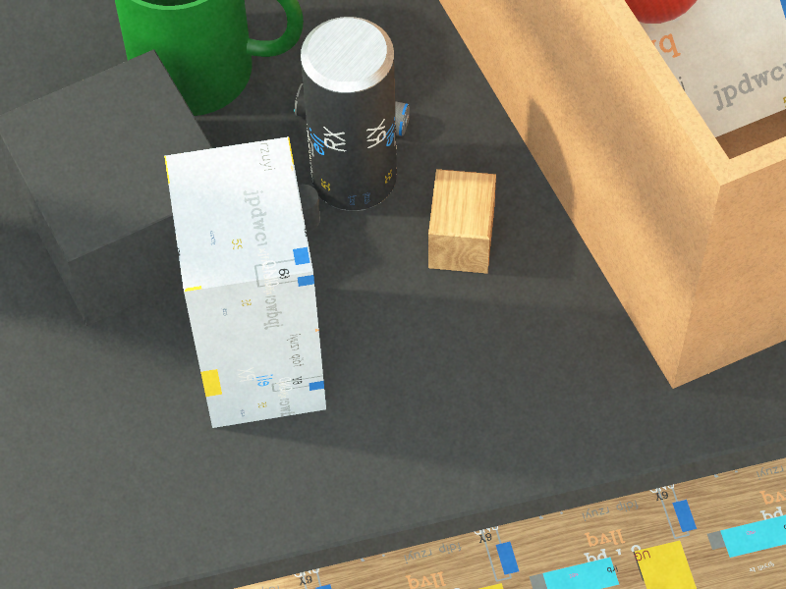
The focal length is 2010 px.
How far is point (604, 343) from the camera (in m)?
1.196
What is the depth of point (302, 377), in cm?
113.6
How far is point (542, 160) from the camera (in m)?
1.246
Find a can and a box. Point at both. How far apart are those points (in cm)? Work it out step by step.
Can: at (350, 112), depth ~ 114.7 cm
Box: at (248, 280), depth ~ 103.4 cm
Offset in the image plane ~ 10.9 cm
Depth offset = 114.7 - 103.4 = 11.3 cm
Distance = sqrt(offset in the image plane**2 + depth offset**2) = sqrt(10.9**2 + 11.3**2) = 15.7 cm
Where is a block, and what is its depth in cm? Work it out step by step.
Location: (462, 221)
Opposite edges: (456, 270), (465, 171)
Size in the image = sqrt((465 - 456)**2 + (270 - 171)**2) = 99 px
Real size ~ 6.0 cm
Distance from the camera = focal length * real size / size in the image = 2010 * 6.0 / 99 = 121.8 cm
